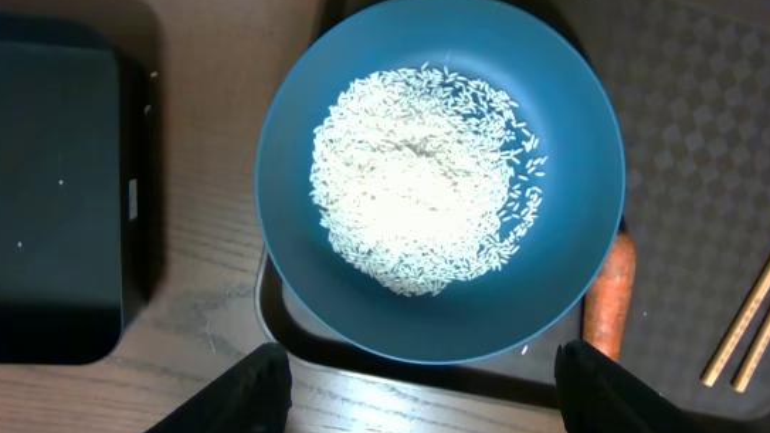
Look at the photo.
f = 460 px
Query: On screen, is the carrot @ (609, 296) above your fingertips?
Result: Yes.
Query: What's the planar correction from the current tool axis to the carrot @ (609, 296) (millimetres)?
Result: 117 right, then 110 down
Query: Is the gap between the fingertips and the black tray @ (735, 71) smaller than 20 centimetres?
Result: No.
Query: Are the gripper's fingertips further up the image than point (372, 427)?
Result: Yes.
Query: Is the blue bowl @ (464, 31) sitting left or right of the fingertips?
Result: right
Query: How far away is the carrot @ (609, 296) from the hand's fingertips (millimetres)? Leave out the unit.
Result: 231
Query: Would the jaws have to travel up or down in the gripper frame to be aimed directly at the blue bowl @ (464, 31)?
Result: up
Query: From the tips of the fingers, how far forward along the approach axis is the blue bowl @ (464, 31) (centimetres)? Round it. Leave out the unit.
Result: 21
